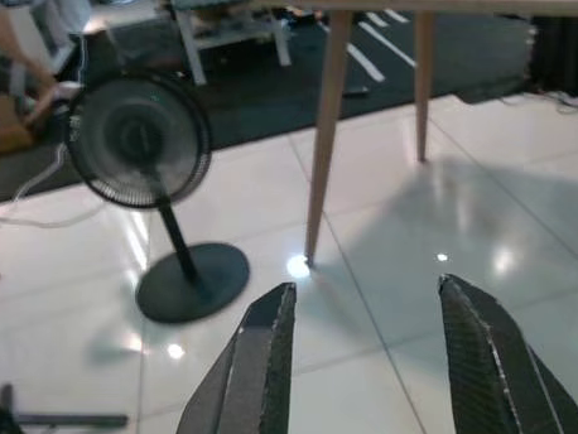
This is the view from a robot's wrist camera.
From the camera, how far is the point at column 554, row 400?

The depth is 7.0 cm.

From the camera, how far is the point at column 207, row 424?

The depth is 7.2 cm.

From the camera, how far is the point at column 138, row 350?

The depth is 113.6 cm.

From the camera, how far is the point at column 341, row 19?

The depth is 95.4 cm.

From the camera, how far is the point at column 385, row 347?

The depth is 101.8 cm.

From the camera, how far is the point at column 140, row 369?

The depth is 109.1 cm.

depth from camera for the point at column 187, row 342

Depth: 112.9 cm.

